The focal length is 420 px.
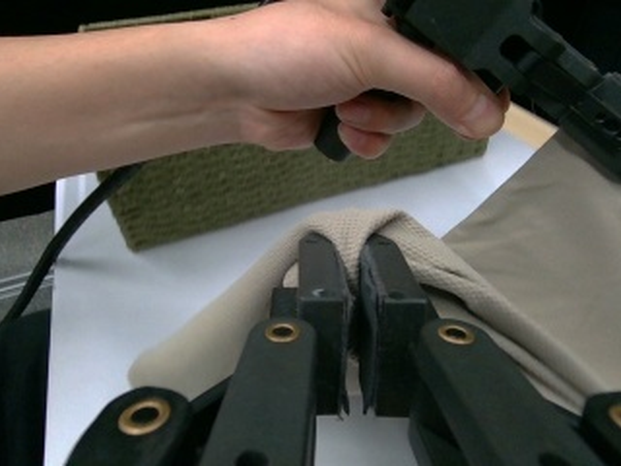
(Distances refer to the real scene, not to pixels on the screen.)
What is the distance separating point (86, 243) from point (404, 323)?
0.374 m

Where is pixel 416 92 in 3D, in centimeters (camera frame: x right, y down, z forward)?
(4.2, -5.6, 16.9)

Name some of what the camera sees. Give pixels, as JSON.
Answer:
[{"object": "fabric", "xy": [358, 233]}]

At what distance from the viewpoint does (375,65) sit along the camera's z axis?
0.169 metres

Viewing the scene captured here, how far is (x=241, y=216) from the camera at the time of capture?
389mm

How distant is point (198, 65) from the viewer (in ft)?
0.603

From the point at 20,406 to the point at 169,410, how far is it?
1.153 feet

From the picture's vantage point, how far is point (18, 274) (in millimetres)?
1251

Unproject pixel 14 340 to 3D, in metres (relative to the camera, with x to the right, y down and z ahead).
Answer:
(-0.261, 0.095, 0.364)

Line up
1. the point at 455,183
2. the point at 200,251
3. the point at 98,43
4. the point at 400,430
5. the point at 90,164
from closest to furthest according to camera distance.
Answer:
1. the point at 98,43
2. the point at 90,164
3. the point at 400,430
4. the point at 200,251
5. the point at 455,183

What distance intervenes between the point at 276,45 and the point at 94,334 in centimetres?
24.8

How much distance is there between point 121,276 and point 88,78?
0.659 feet

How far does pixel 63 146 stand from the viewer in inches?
8.02

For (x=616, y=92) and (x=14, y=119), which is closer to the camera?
(x=616, y=92)

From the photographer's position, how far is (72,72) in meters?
0.187

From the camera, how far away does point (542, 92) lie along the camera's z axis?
15.2cm

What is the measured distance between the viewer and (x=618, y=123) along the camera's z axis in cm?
16.0

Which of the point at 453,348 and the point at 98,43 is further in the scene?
the point at 98,43
